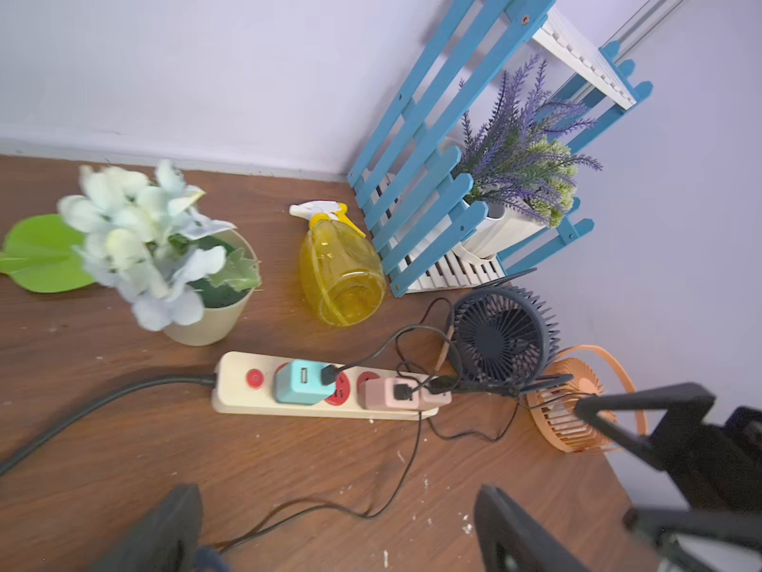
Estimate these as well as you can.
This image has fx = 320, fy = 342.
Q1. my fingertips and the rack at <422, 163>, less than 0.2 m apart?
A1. Nope.

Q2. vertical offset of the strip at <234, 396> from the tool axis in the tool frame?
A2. Down 10.5 cm.

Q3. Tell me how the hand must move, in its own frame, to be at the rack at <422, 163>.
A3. Right 11.3 cm, up 5.1 cm, forward 38.1 cm.

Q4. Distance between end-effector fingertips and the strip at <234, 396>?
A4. 20.4 cm.

